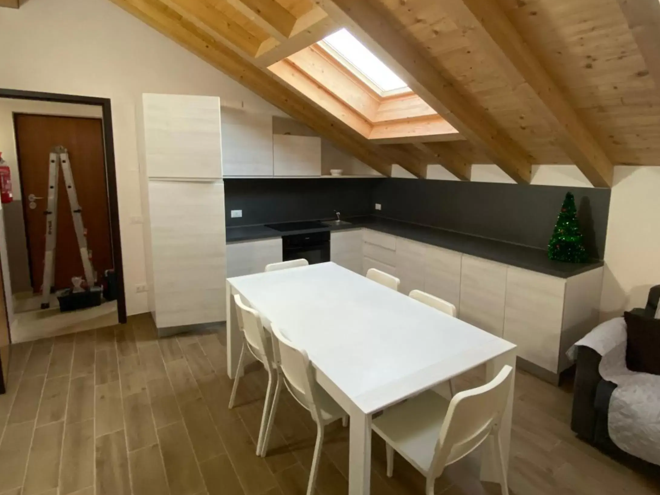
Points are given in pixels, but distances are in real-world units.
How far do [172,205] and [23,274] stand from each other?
2.70 meters

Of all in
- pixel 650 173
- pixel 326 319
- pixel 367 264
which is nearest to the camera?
pixel 326 319

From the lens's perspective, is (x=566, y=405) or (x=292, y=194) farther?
(x=292, y=194)

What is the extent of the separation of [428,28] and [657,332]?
2268 mm

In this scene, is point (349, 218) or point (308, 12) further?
point (349, 218)

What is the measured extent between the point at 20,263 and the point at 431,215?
16.0ft

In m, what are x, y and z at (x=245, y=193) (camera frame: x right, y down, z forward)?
(-0.95, -0.65, 4.36)

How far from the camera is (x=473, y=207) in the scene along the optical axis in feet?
12.7

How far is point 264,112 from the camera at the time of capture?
4099mm

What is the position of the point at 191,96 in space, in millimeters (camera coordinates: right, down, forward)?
(-1163, -1301, 3180)

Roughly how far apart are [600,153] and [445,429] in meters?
2.41

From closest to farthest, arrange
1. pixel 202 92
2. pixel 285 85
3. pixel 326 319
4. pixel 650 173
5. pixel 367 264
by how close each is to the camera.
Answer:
pixel 326 319, pixel 650 173, pixel 285 85, pixel 202 92, pixel 367 264

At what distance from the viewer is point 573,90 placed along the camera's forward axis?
205 centimetres

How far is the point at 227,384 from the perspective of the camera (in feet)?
9.57

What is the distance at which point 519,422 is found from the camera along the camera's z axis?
239 centimetres

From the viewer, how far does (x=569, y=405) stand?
2.51 m

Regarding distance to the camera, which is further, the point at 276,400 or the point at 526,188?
the point at 526,188

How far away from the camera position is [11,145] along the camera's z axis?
4391 mm

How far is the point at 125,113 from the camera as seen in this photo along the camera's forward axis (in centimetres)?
361

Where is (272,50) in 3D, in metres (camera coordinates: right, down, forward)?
(-0.42, -1.49, 2.73)

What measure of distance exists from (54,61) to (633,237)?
4976mm

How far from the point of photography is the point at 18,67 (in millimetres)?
3211

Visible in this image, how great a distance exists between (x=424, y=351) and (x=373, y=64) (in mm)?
2628
